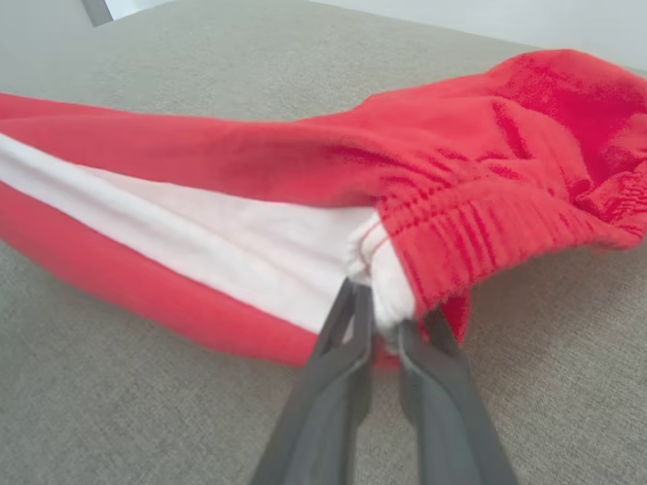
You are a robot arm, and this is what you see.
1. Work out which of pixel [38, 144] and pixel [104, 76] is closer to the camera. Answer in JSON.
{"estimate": "pixel [38, 144]"}
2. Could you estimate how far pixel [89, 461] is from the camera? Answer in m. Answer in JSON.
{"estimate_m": 0.182}
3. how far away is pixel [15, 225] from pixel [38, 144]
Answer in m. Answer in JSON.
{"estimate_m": 0.034}
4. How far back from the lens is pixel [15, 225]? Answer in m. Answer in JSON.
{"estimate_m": 0.212}
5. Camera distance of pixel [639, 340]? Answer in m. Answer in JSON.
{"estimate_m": 0.156}
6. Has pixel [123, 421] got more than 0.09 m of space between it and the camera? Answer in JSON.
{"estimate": true}
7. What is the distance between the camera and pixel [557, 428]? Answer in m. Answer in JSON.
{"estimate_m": 0.142}
